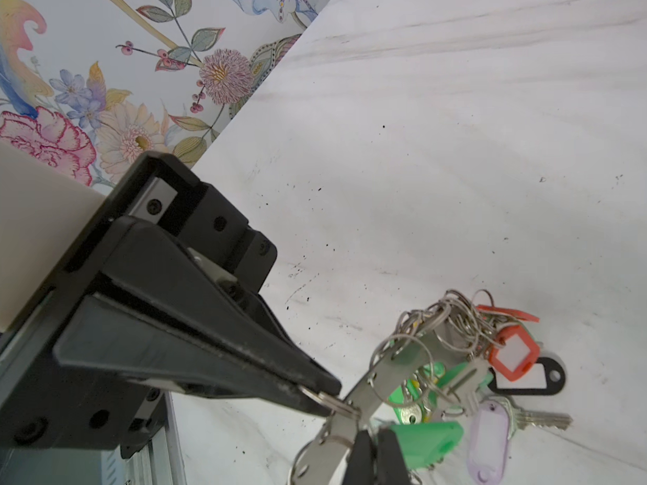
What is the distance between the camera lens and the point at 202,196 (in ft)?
0.51

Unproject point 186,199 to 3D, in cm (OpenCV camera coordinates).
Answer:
(-5.6, -1.6, 15.8)

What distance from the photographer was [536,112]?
0.28 m

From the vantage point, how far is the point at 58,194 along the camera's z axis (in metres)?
0.13

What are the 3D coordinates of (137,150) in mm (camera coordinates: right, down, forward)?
(-314, -147, 666)

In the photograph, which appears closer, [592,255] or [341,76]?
[592,255]

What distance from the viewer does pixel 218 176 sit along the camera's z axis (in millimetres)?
579

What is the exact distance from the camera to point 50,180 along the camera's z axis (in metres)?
0.13

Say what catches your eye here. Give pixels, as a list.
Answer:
- small split ring [338,402]
- keys [482,347]

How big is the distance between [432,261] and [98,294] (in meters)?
0.23

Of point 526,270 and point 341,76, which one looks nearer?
point 526,270

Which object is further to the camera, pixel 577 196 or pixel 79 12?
pixel 79 12

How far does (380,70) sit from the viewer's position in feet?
1.44

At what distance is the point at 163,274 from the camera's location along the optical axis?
118mm

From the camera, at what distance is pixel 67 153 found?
2.061 ft

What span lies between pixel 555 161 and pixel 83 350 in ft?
0.99

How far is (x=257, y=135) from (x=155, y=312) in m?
0.47

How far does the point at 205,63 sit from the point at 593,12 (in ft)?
1.84
